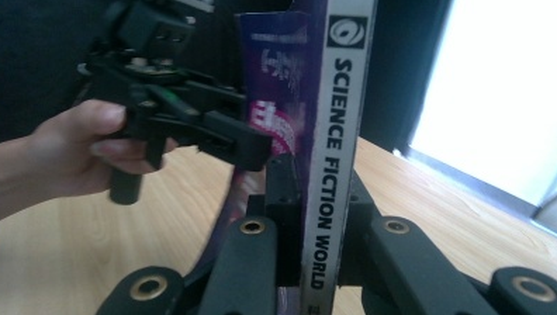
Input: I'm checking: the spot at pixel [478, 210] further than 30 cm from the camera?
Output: Yes.
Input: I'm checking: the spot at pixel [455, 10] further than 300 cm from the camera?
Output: No.
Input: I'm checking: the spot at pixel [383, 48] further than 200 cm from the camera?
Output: No.
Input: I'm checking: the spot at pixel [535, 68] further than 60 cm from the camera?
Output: Yes.
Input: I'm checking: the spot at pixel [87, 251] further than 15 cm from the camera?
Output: Yes.
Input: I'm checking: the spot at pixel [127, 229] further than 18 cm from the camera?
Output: Yes.
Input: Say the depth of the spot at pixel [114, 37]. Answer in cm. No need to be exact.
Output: 20 cm.
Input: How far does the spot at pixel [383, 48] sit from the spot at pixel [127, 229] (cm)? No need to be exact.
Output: 139 cm.
